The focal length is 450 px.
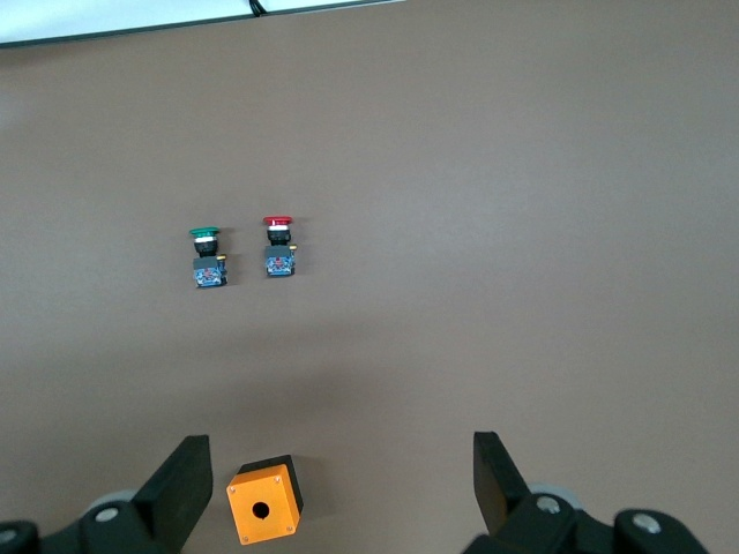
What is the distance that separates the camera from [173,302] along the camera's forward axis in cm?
61.8

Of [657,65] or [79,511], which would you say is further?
[79,511]

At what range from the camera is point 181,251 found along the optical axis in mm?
615

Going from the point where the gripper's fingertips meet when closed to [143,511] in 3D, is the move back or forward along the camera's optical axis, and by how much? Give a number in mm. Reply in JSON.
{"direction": "back", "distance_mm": 51}

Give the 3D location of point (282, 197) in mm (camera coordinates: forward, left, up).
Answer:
(610, 123, 110)

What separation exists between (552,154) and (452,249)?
18.6 centimetres

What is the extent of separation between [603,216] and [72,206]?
729 mm

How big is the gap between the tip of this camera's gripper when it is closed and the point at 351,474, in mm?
506

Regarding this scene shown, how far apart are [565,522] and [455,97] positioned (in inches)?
23.09

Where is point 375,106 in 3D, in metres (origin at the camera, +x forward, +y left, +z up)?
(0.602, -0.005, 0.232)

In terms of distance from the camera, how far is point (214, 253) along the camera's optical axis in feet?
1.963

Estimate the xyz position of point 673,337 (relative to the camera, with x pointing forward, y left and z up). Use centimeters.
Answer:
(60.4, -41.1, -8.0)

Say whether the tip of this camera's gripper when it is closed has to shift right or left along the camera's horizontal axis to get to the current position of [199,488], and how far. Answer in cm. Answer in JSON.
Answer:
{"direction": "left", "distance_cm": 4.4}

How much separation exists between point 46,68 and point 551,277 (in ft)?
2.455

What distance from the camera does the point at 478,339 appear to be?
610mm

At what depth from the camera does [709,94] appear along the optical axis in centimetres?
59.0

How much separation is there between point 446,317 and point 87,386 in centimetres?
51.3

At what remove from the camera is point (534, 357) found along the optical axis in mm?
609

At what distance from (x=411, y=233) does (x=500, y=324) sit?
0.174 meters

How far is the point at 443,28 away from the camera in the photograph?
59.5cm

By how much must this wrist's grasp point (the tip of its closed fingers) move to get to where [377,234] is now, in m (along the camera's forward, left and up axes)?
(0.445, -0.017, 0.119)

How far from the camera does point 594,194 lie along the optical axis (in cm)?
59.9

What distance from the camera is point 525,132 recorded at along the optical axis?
1.962 feet
